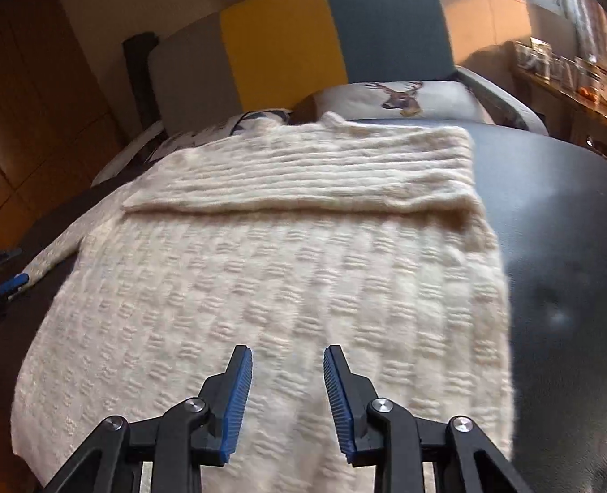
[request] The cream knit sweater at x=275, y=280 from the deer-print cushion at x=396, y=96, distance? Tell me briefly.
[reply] roughly 67.0 cm
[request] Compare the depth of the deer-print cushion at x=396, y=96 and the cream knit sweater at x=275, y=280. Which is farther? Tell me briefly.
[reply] The deer-print cushion is the more distant one.
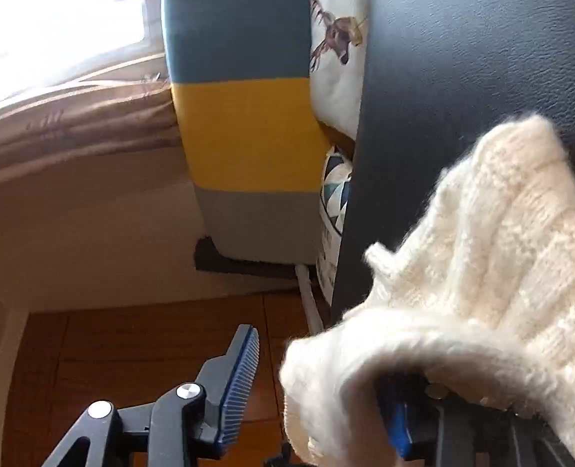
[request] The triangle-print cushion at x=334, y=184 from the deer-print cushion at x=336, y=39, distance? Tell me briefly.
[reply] roughly 38.9 cm
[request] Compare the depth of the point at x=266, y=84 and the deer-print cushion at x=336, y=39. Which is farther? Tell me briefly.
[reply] The point at x=266, y=84 is the more distant one.
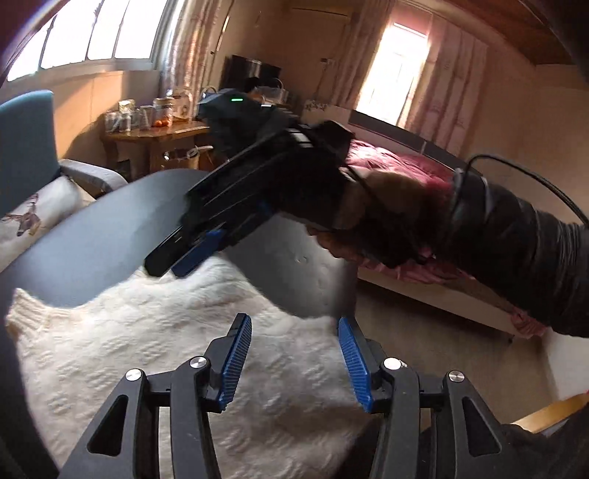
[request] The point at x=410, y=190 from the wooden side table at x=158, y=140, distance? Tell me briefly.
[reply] roughly 100.9 cm
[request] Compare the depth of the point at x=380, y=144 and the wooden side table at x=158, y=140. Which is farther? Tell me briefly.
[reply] The point at x=380, y=144 is the more distant one.
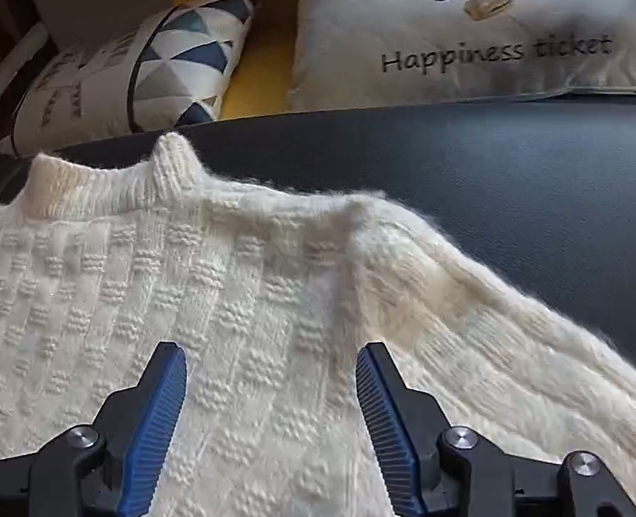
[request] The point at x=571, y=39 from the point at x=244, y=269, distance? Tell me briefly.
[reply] roughly 45.2 cm
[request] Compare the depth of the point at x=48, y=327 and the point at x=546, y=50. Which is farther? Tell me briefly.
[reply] The point at x=546, y=50 is the more distant one.
